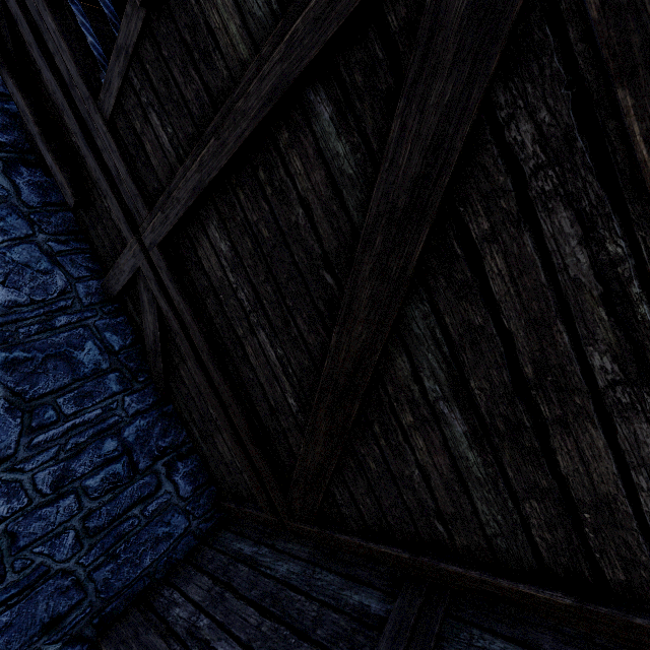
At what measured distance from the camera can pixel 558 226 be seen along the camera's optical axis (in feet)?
3.67

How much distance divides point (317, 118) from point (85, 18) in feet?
7.10

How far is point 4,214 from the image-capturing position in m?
3.28

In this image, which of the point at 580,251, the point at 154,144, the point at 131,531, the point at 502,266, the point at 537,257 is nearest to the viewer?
the point at 580,251

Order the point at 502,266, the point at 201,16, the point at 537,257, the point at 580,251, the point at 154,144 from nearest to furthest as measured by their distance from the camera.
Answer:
1. the point at 580,251
2. the point at 537,257
3. the point at 502,266
4. the point at 201,16
5. the point at 154,144

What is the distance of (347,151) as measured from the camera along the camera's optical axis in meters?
1.48

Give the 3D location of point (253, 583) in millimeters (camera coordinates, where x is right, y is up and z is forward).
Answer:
(-621, -2243, 2820)

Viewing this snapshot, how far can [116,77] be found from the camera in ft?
7.27

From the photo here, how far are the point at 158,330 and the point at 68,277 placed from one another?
129 centimetres

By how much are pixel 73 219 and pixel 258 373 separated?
3027 mm

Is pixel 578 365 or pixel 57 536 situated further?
pixel 57 536

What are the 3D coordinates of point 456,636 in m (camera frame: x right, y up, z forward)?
(0.74, -1.75, 1.83)

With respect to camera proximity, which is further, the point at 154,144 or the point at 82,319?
the point at 82,319

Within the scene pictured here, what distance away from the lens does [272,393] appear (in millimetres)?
2539

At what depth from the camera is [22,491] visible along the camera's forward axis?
2.90m

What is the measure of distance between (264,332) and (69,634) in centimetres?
331

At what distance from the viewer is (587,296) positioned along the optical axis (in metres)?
1.14

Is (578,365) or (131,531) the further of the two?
(131,531)

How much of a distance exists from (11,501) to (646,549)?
172 inches

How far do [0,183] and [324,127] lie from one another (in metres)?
3.80

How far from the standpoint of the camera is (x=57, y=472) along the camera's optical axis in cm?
309

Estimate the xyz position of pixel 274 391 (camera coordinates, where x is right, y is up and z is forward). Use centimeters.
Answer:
(-39, -51, 251)

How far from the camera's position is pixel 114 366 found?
3617 mm
